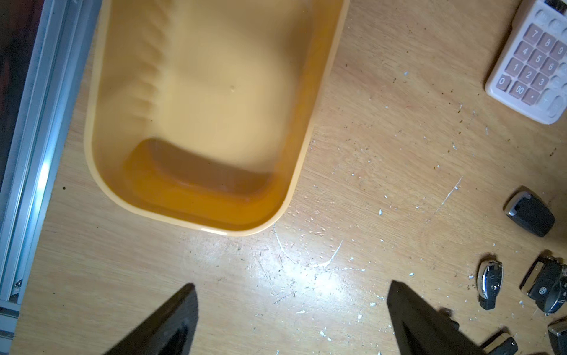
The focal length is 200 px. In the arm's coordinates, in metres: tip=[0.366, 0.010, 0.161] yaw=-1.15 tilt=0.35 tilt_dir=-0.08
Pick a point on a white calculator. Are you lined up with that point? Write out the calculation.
White calculator: pixel (526, 83)
Going straight down, the gripper lands at: (273, 222)
Error right in the image ≈ 0.319 m
Error up in the image ≈ 0.137 m
Image right, in the arm's axes = (cos(yaw), sin(yaw)) = (cos(-1.15), sin(-1.15)) = (0.408, -0.913)
Image up, in the arm's axes = (-sin(yaw), cos(yaw)) = (0.913, 0.408)
Move = error right · image right + error up · image up = 0.319 · (0.408, -0.913) + 0.137 · (0.913, 0.408) = (0.255, -0.235) m
Goal = tip + move = (0.366, 0.010) + (0.255, -0.235) = (0.621, -0.225) m
Length of the move = √(0.255² + (-0.235)²) = 0.347 m
Lined up (within 0.02 m)? 0.347 ≥ 0.02, so no
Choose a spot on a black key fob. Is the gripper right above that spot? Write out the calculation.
Black key fob: pixel (491, 270)
Going straight down, the gripper lands at: (273, 222)
Error right in the image ≈ 0.335 m
Error up in the image ≈ -0.111 m
Image right, in the arm's axes = (cos(yaw), sin(yaw)) = (cos(-1.15), sin(-1.15)) = (0.408, -0.913)
Image up, in the arm's axes = (-sin(yaw), cos(yaw)) = (0.913, 0.408)
Move = error right · image right + error up · image up = 0.335 · (0.408, -0.913) + (-0.111) · (0.913, 0.408) = (0.035, -0.351) m
Goal = tip + move = (0.366, 0.010) + (0.035, -0.351) = (0.401, -0.341) m
Length of the move = √(0.035² + (-0.351)²) = 0.353 m
Lined up (within 0.02 m)? 0.353 ≥ 0.02, so no
